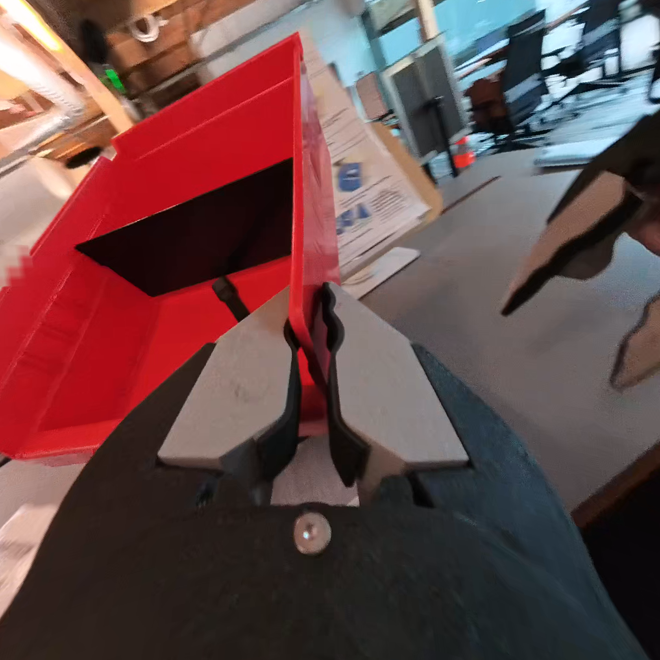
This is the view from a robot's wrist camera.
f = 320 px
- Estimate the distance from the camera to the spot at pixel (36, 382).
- Roughly 204 millimeters from the viewpoint.
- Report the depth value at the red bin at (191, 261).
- About 260 millimeters from the camera.
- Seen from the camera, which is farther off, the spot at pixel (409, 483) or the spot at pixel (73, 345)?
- I'd go with the spot at pixel (73, 345).
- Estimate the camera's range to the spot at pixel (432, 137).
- I'd say 1035 millimeters.
